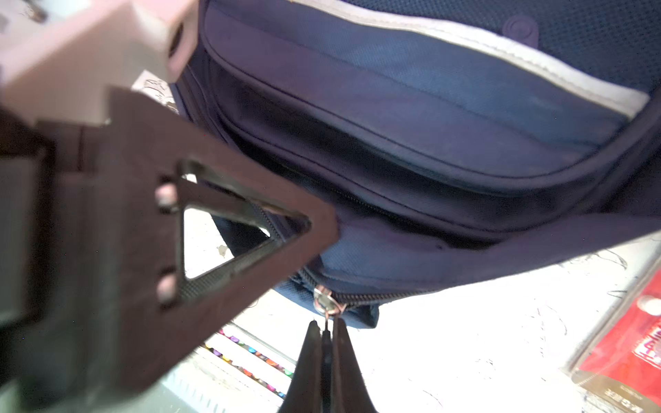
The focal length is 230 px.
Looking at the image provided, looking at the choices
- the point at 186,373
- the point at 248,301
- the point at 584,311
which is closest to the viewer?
the point at 248,301

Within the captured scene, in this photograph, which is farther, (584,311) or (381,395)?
(381,395)

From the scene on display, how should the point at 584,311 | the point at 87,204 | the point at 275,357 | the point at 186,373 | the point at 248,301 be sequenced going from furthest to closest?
the point at 186,373
the point at 275,357
the point at 584,311
the point at 248,301
the point at 87,204

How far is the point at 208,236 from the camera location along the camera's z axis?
263 mm

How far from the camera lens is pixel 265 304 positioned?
0.258 metres

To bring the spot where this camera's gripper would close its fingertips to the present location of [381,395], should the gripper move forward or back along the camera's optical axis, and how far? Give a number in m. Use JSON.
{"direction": "forward", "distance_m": 0.145}

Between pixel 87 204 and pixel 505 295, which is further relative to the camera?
pixel 505 295

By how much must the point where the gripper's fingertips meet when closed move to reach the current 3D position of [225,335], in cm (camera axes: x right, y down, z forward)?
(-12.0, 9.8, 18.3)

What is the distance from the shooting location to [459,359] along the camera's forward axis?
21.7 cm

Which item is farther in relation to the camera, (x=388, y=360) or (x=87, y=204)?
(x=388, y=360)

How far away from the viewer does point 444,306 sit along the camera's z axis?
8.42 inches

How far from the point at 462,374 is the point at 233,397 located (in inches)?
10.25

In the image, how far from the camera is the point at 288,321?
0.254m

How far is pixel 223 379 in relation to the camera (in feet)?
0.934

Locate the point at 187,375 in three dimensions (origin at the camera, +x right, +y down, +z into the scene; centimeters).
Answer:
(-17.5, 20.6, 29.6)

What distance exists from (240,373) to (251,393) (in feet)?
0.084

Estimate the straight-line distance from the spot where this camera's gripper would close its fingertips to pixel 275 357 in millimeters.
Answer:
212

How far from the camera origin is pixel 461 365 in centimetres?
21.8

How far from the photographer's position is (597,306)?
0.611ft

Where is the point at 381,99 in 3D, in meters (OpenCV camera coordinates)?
(0.027, -0.045, 0.108)

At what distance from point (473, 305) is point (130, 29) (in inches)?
10.98

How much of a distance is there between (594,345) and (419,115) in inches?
9.46

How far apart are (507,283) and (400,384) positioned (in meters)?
0.139

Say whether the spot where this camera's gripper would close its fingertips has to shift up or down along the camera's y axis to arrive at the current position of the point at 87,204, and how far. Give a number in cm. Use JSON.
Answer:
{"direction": "up", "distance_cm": 5.0}

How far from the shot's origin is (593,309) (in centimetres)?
18.7

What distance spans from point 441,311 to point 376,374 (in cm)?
9.2

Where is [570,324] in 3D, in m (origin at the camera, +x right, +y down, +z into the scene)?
(0.204, 0.094, 0.192)
